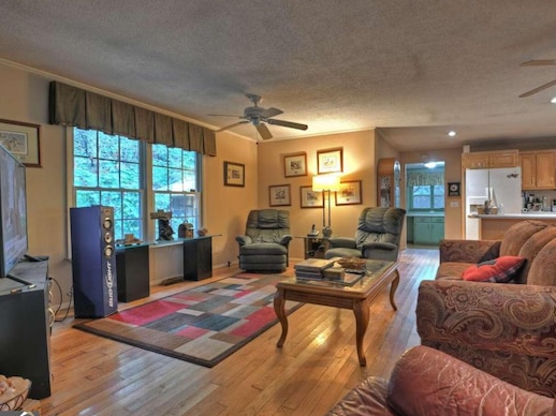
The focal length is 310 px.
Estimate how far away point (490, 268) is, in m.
1.907
